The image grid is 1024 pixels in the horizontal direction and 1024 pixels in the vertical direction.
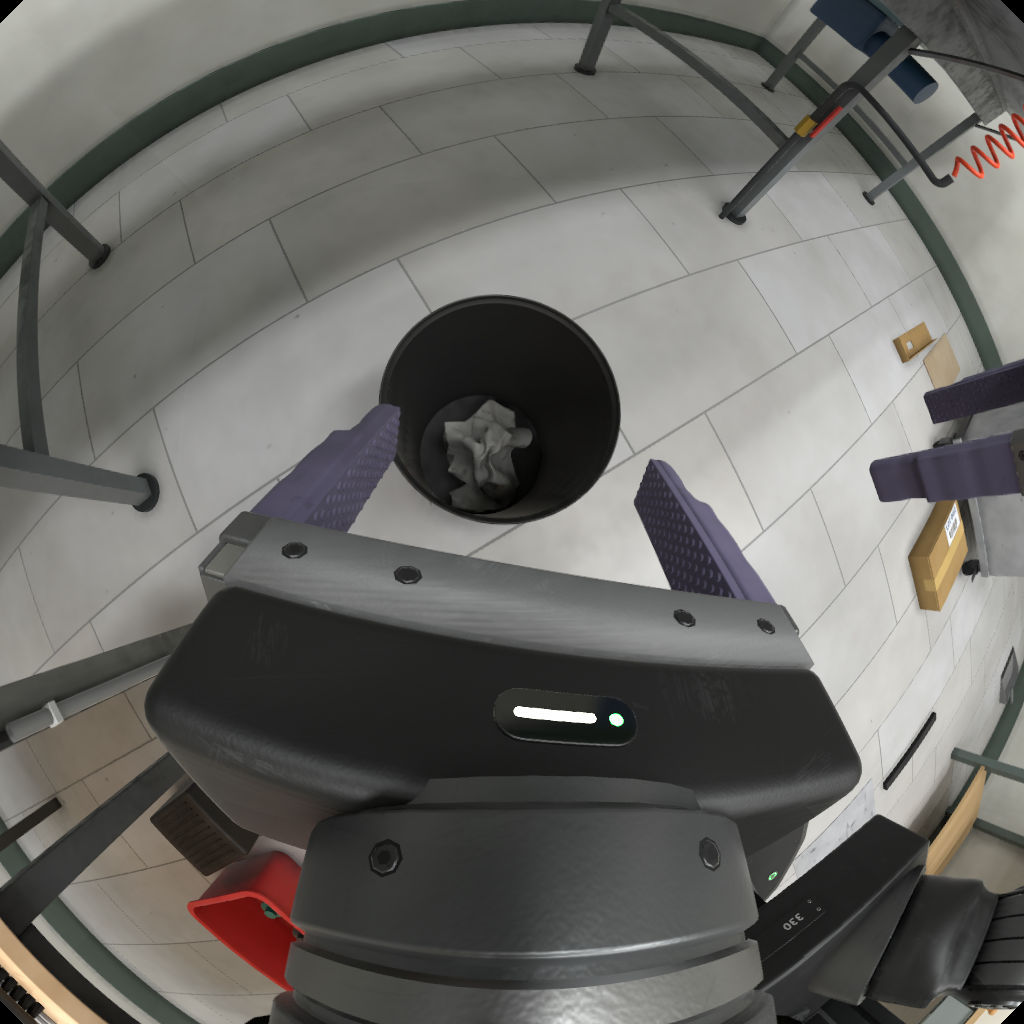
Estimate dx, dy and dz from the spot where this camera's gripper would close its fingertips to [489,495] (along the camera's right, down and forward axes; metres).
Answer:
(-0.038, 0.000, 0.446)

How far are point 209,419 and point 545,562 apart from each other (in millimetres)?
627

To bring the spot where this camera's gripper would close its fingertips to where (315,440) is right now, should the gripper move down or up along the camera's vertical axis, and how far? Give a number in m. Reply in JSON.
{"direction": "up", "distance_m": 0.090}

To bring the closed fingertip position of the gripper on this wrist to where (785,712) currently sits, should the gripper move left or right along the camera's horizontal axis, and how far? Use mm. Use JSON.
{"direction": "right", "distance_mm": 40}

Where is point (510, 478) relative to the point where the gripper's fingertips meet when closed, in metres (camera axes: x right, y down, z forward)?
(-0.007, -0.027, 0.475)

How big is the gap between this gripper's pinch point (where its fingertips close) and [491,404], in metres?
0.494

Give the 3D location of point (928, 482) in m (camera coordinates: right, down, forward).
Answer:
(0.213, -0.015, 0.144)

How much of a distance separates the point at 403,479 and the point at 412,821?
637mm

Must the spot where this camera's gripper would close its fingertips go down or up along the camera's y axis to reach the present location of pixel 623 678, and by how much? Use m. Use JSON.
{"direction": "down", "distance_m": 0.049}

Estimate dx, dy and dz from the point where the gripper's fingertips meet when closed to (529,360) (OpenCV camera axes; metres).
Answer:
(0.018, -0.170, 0.341)

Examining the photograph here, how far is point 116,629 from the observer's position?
1.763ft

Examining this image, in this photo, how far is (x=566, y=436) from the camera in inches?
22.08

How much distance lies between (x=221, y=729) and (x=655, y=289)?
903 mm

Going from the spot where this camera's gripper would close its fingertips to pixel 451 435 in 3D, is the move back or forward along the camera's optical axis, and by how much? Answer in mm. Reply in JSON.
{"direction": "forward", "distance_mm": 423}

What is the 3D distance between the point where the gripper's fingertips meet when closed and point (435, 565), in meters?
0.118

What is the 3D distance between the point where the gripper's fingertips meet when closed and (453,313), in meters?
0.298

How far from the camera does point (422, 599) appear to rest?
0.065m

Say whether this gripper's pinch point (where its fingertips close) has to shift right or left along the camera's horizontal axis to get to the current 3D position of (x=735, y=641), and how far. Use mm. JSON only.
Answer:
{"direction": "right", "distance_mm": 37}

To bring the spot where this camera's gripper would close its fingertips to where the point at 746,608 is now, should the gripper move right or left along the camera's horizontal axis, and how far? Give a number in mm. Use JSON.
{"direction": "right", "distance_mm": 45}

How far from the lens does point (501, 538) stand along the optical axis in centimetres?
66.2
